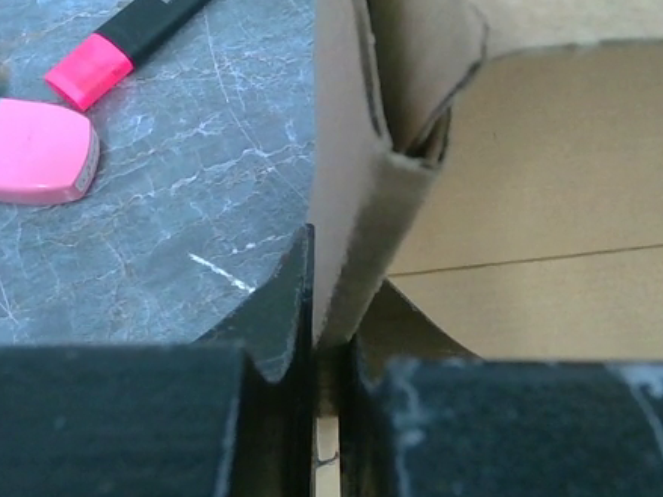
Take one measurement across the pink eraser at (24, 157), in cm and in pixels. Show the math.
Actual span ≈ 4.4 cm
Opposite edges: (18, 203), (32, 101)
Span in pixels = √((32 - 18)² + (203 - 101)²) = 103 px
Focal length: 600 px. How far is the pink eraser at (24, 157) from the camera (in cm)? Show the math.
Depth = focal length · actual span / span in pixels = 600 · 4.4 / 103 = 25.6 cm
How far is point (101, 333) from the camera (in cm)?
24.2
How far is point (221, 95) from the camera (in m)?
0.291
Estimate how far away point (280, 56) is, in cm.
30.2
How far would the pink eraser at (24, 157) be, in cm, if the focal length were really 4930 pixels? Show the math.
Depth = focal length · actual span / span in pixels = 4930 · 4.4 / 103 = 210.6 cm
